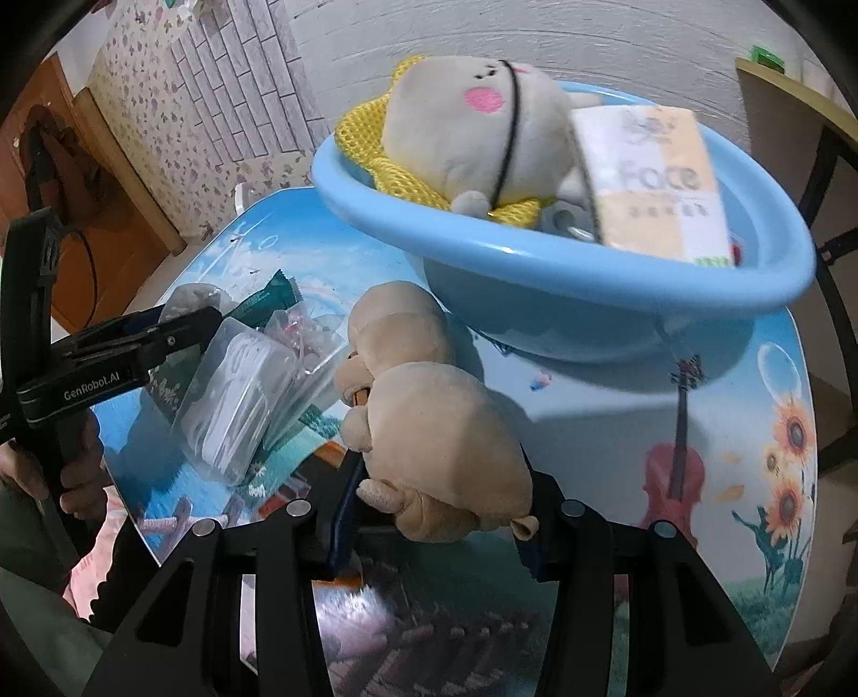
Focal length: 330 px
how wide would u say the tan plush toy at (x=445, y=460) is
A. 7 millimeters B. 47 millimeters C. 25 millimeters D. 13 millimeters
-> B
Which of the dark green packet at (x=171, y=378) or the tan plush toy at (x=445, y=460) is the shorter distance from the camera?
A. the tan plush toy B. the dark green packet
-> A
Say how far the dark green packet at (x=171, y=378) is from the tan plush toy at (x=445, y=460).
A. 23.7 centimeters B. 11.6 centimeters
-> A
